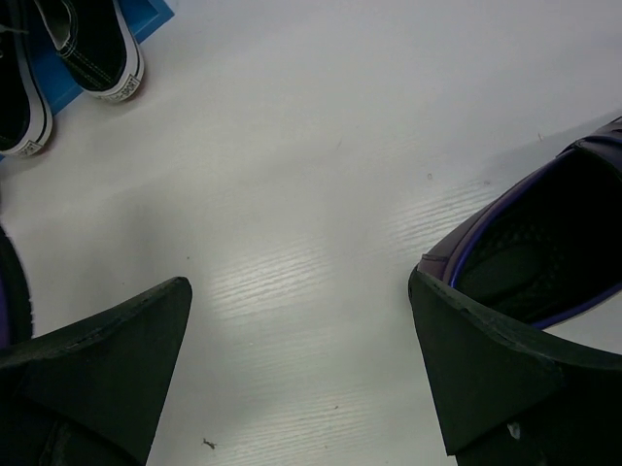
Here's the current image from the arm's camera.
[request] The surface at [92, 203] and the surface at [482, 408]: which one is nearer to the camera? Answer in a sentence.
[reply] The surface at [482, 408] sits closer.
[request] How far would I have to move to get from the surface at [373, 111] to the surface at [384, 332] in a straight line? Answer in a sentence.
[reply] That's roughly 18.9 cm.
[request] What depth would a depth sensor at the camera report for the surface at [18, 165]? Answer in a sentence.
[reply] It's roughly 40.6 cm from the lens.
